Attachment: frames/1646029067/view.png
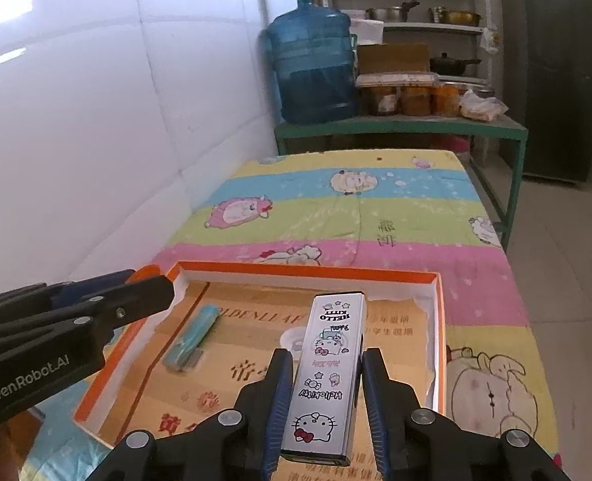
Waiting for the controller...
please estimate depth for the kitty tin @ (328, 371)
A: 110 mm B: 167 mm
A
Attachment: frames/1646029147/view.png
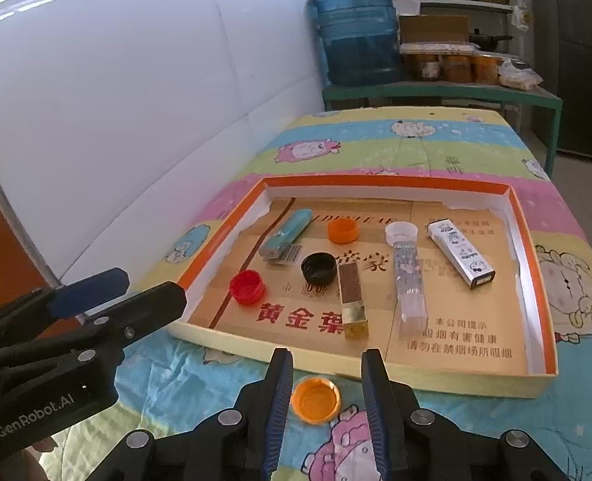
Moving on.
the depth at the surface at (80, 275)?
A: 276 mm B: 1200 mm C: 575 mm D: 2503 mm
A
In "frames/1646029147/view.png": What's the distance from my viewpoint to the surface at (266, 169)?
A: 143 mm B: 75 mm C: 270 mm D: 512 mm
D
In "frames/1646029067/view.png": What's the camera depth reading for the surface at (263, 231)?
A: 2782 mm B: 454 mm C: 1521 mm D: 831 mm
B
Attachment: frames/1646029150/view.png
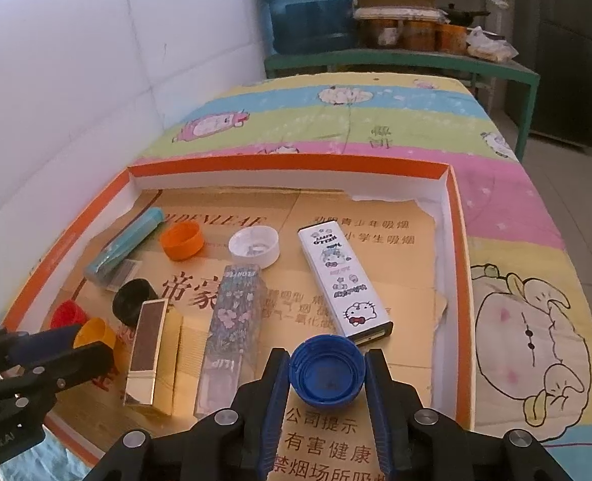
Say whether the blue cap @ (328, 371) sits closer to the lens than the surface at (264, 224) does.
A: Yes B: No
A
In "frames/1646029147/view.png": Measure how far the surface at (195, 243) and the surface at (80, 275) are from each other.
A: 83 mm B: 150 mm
B
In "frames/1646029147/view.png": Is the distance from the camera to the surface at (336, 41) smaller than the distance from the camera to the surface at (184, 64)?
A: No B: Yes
A
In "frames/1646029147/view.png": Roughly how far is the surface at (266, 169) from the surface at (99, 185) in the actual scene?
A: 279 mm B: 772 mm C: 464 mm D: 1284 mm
A
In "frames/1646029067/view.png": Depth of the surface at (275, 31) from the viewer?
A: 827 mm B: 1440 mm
A
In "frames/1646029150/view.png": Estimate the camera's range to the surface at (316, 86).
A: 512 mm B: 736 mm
A
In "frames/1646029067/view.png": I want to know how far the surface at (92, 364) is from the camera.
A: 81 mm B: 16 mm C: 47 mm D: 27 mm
A
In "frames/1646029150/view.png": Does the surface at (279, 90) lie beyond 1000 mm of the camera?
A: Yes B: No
B
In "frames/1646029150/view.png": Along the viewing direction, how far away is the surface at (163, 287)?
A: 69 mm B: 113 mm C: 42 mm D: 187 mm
D
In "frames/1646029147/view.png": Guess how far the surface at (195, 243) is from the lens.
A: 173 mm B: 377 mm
B
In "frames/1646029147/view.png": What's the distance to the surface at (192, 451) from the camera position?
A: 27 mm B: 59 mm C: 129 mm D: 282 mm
B
